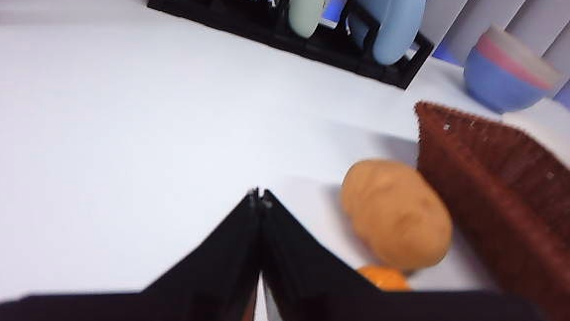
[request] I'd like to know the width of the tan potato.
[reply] 6.1 centimetres
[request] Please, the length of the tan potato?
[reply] 8.6 centimetres
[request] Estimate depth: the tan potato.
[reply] 29.8 centimetres
